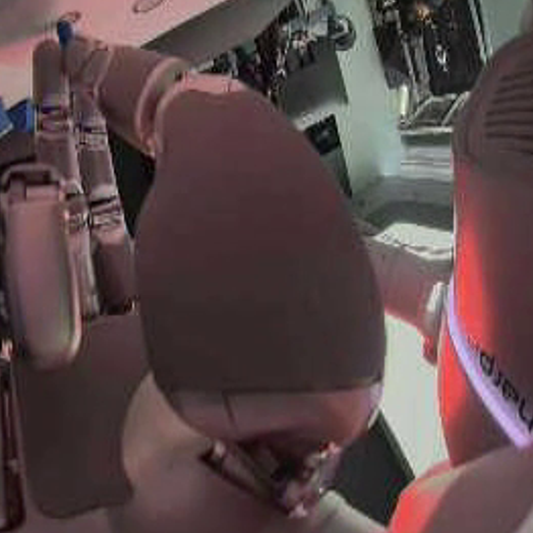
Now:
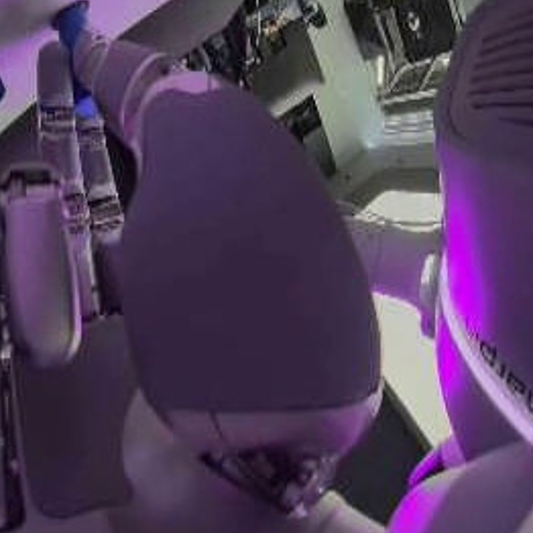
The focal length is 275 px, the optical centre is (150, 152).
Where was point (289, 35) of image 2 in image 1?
[318, 51]
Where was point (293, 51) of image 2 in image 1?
[320, 68]
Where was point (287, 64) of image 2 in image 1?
[313, 80]
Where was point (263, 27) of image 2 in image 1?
[292, 40]
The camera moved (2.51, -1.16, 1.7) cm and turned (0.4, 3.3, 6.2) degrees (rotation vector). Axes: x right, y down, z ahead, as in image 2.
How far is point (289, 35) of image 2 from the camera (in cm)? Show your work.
Same point in image 1: (318, 51)
Lens distortion: too large to triangulate
Depth ≈ 141.8 cm
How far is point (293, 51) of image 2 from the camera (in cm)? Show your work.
Same point in image 1: (320, 68)
Lens distortion: too large to triangulate
Depth ≈ 141.6 cm
